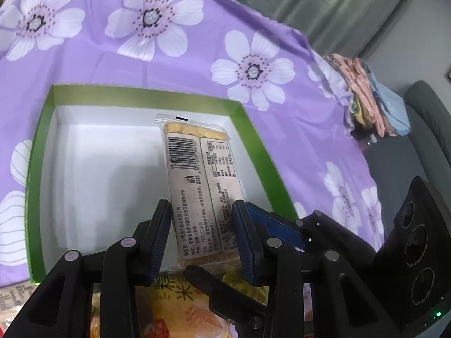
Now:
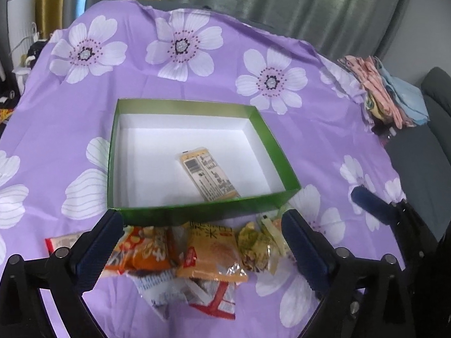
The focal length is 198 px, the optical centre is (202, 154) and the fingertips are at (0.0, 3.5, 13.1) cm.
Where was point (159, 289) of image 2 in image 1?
out of view
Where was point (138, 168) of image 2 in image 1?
[80, 185]
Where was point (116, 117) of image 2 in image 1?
[49, 111]
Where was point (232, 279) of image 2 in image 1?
out of view
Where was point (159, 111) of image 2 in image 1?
[111, 102]
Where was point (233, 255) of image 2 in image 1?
[216, 321]
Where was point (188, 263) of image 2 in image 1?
out of view
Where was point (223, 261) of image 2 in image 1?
[204, 331]
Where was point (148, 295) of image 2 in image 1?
out of view
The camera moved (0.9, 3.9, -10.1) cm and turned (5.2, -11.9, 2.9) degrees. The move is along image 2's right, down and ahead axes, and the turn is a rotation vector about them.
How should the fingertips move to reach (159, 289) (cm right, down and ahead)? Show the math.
Same point in image 1: out of view, so can't triangulate
Depth by eye ~ 16.4 cm
Right of the camera ~ -4.4 cm
Down from the camera ~ 13.8 cm
From the fingertips = (right, down, depth) - fingertips = (-4.4, 13.8, 16.4) - (0.0, 3.5, 13.1) = (-4.4, 10.3, 3.3) cm
Between the fingers? no
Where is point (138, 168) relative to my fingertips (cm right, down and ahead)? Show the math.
Same point in image 1: (80, 185)
Lens distortion: too large to triangulate
Depth by eye ~ 31.0 cm
Right of the camera ~ -10.5 cm
Down from the camera ~ 2.3 cm
From the fingertips = (right, down, depth) - fingertips = (-10.5, 2.3, 31.0) - (0.0, 3.5, 13.1) = (-10.5, -1.2, 17.9) cm
Between the fingers? no
